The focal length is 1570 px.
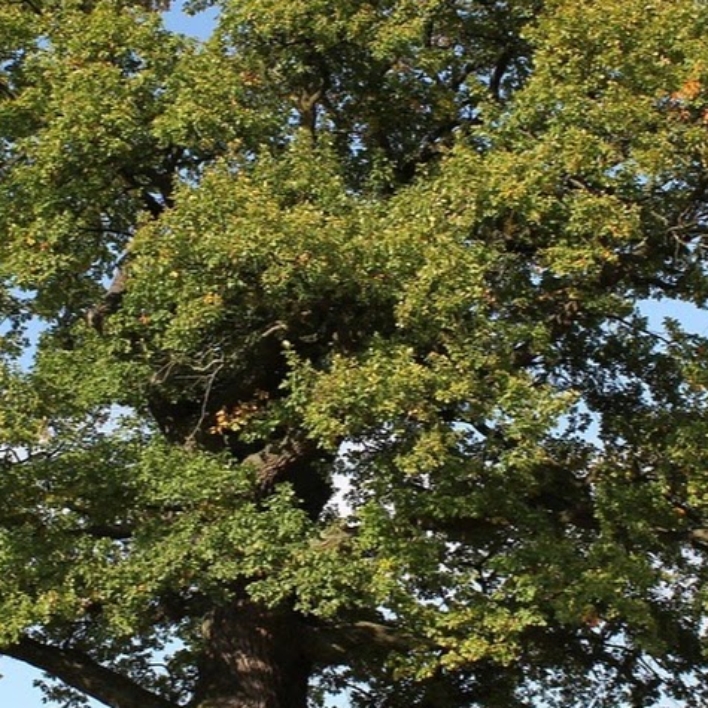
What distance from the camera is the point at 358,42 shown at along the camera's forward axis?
23375 millimetres

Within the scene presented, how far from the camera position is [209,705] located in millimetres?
22533

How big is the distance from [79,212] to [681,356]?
8.88 m

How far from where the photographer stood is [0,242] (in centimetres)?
2279

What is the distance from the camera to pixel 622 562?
20.0m

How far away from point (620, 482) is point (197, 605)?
6910 millimetres

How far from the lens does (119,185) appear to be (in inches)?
906

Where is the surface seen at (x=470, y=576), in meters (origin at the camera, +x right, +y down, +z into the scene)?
(1.56, 2.98, 21.01)

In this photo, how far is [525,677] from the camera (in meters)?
23.7

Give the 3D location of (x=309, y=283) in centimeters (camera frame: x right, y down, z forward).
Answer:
(-56, -88, 1988)

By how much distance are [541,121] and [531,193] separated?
5.73ft

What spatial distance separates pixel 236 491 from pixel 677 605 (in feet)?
21.9

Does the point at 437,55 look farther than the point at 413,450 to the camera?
Yes

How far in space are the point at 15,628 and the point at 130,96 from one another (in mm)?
7524

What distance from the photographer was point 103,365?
2091 cm

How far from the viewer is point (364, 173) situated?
2425 cm

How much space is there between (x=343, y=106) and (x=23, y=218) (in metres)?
5.34

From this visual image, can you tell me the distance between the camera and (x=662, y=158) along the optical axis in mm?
20361

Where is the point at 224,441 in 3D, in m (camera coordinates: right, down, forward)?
(-1.84, 1.26, 22.56)

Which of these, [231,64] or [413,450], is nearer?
[413,450]
